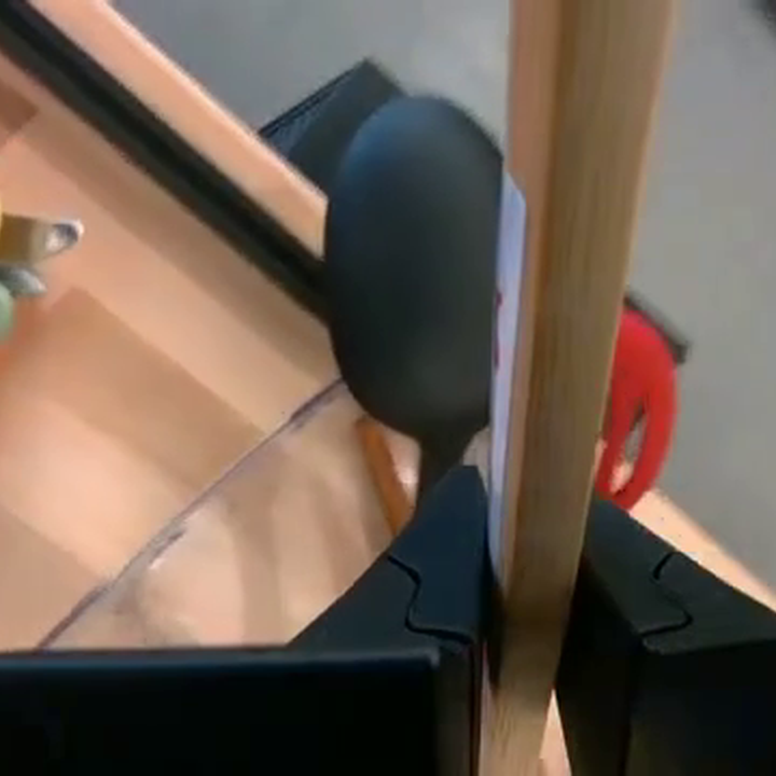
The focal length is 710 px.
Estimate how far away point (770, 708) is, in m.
0.046
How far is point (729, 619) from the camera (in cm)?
6.4
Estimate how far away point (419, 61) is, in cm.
121.3
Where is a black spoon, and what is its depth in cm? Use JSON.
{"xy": [410, 229], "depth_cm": 20.7}
